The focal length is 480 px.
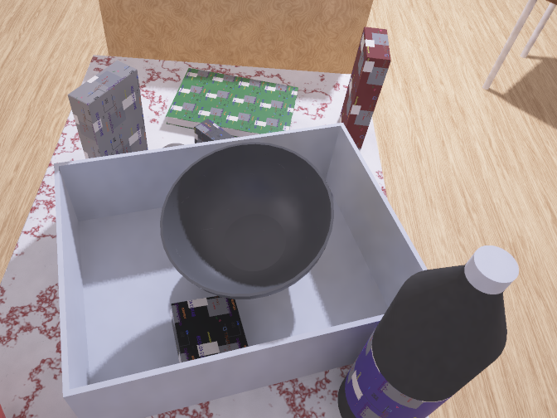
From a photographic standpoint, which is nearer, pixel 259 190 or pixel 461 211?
pixel 259 190

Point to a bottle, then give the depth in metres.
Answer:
[432,339], 0.371 metres

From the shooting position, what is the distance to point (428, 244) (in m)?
1.629

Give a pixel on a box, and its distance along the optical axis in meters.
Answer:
(109, 112), 0.631 meters

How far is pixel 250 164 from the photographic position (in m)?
0.603

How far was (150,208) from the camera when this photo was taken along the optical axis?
716mm

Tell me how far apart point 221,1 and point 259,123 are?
0.332 meters

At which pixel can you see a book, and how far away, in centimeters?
(232, 104), 86.6 centimeters

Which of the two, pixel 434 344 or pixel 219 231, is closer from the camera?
pixel 434 344

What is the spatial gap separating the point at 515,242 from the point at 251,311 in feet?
4.369

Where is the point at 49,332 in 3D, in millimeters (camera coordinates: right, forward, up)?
(-285, 585, -153)

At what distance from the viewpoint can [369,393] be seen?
47.9 cm

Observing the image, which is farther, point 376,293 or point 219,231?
point 376,293

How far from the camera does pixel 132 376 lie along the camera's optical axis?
447mm

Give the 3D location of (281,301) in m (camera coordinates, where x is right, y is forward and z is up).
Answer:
(0.003, 0.647, -0.123)

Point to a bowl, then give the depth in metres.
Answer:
(247, 220), 0.614 metres

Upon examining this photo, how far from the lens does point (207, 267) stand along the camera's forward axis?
22.46 inches

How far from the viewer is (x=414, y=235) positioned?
5.403ft

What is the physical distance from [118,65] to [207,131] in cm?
16.8

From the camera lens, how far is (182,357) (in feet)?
1.799

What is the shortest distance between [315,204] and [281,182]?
0.188ft
